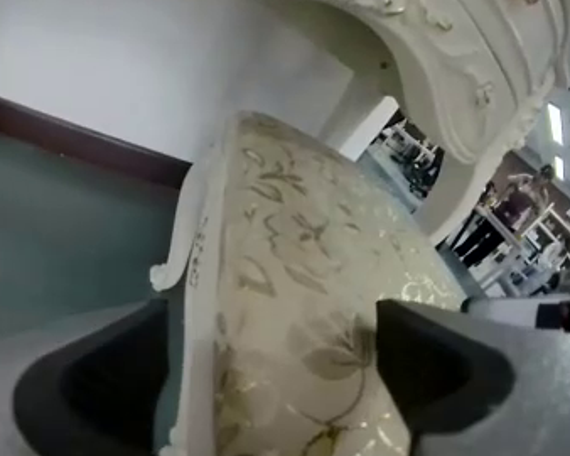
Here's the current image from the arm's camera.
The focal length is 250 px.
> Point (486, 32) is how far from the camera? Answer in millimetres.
Around 139 millimetres
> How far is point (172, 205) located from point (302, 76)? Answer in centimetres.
Around 47.4 centimetres
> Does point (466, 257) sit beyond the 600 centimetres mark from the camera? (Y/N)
N
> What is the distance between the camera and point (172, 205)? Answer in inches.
Around 25.6 inches
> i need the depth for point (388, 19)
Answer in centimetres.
Around 12.7 centimetres
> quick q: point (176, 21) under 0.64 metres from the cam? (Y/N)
Y
